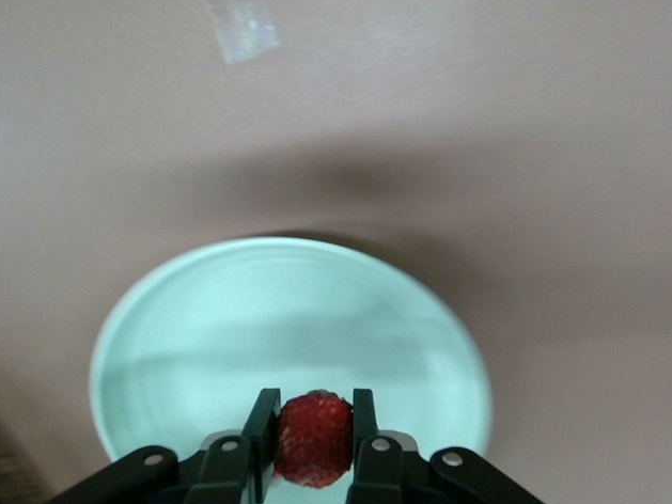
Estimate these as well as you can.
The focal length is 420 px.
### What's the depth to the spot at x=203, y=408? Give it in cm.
23.0 centimeters

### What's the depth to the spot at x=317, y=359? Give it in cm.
21.9 centimeters

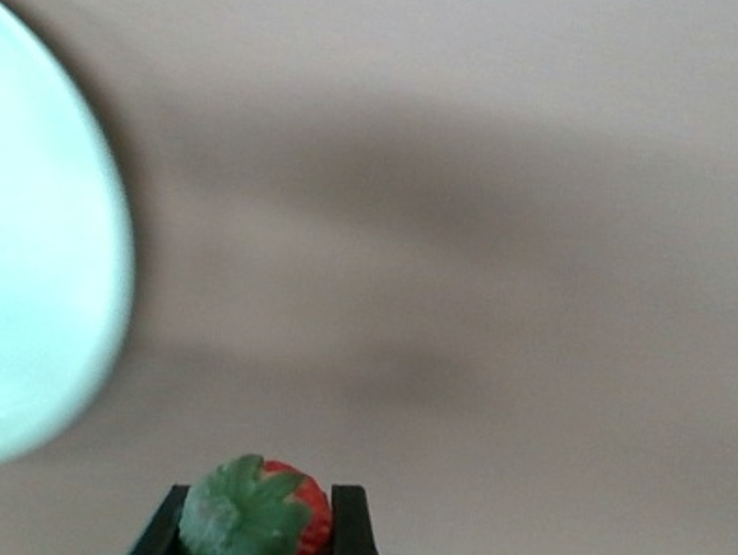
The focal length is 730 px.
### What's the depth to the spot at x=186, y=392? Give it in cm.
28.3 centimeters

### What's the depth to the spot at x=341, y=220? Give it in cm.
25.5 centimeters

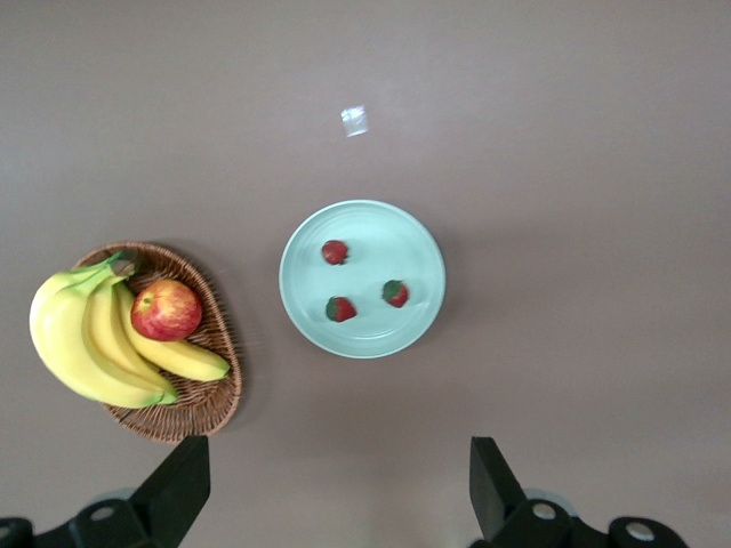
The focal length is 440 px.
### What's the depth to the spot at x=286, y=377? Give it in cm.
59.7 centimeters

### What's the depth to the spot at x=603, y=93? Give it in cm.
48.6 centimeters

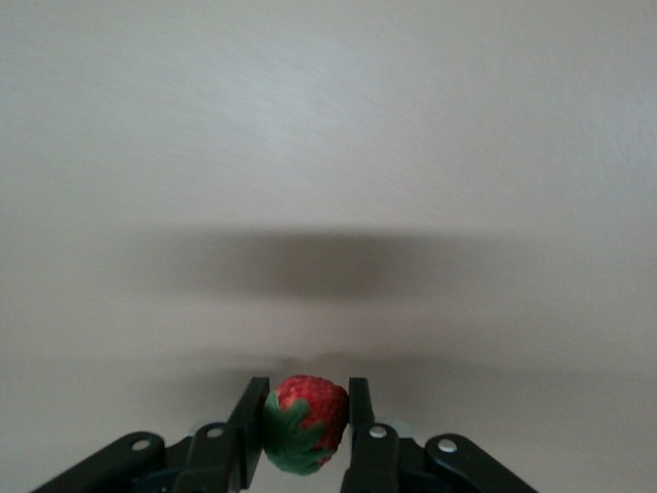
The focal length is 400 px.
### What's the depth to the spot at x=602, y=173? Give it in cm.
17.6 centimeters

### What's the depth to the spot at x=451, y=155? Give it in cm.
17.2 centimeters

